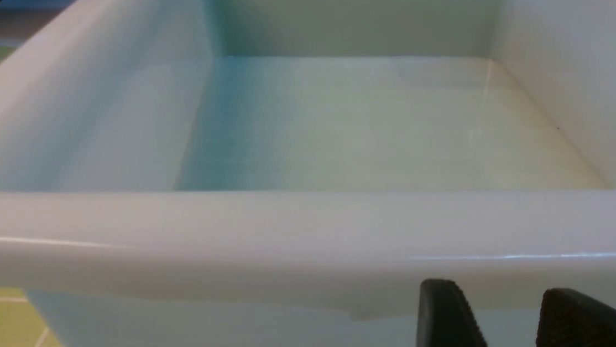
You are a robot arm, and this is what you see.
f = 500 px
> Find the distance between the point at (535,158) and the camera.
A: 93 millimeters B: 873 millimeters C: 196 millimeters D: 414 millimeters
D
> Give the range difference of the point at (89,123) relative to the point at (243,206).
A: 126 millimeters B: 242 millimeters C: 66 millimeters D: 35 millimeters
A
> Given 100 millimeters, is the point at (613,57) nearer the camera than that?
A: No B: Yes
A
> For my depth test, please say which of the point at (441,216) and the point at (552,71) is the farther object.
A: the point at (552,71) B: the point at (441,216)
A
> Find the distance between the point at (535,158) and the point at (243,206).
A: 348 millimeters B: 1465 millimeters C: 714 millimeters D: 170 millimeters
A
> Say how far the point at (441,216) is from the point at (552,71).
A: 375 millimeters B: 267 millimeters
A
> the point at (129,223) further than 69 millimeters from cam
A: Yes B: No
A
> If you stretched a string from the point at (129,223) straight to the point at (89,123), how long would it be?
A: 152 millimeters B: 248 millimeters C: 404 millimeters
A
